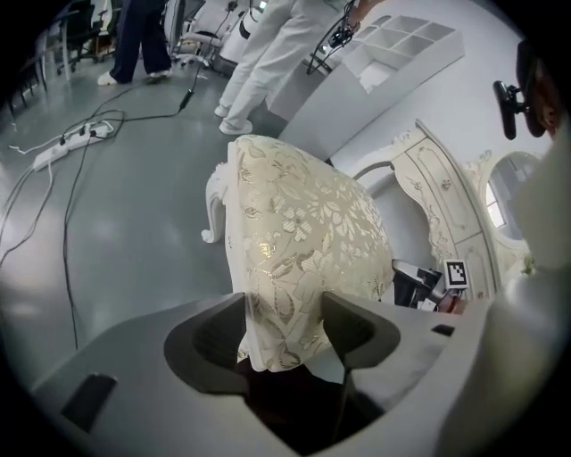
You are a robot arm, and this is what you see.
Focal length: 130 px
1. Could you estimate how far pixel (188, 193) is from the camera? [m]
0.469 metres
2. i need the depth for pixel (196, 296)
[m]
0.350 metres
3. How far into the scene is pixel (184, 292), counting from the camera? [m]
0.336 metres
4. Please tell me whether pixel (186, 256) or pixel (354, 143) is farther from the camera.
pixel (354, 143)
5. distance from camera to pixel (297, 137)? [m]
0.996 metres
